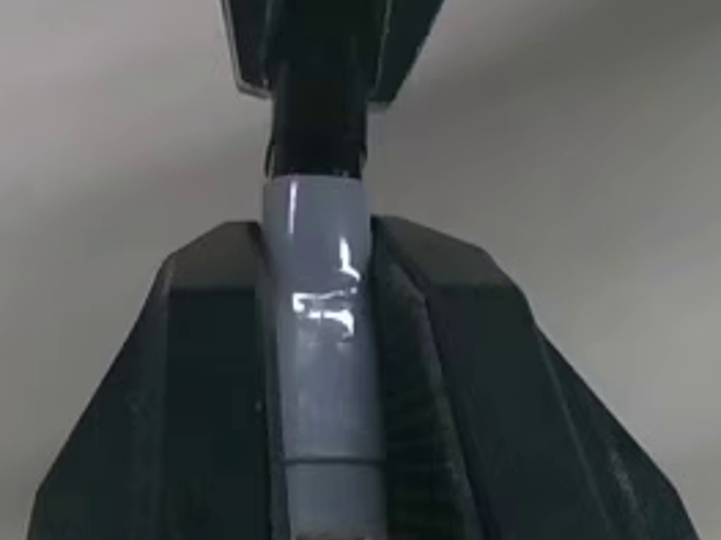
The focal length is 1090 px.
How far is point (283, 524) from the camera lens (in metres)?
0.067

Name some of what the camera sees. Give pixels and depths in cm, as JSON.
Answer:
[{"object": "cap", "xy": [316, 302], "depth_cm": 8.9}]

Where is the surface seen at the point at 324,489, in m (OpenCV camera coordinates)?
(-0.003, 0.016, 0.084)

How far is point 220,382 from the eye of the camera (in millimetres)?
71

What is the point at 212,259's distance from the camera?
0.285 ft

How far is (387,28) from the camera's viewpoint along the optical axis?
10.1 centimetres

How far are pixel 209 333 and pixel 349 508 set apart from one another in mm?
18

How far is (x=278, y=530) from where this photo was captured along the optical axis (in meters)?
0.064

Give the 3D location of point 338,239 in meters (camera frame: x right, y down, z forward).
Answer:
(-0.002, -0.003, 0.092)

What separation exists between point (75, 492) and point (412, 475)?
0.023 meters

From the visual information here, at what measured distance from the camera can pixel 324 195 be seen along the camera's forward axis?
0.308 feet

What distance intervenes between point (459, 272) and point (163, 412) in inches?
1.00

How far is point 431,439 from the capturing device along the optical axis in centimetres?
7.2

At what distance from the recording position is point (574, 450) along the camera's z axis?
7.0cm
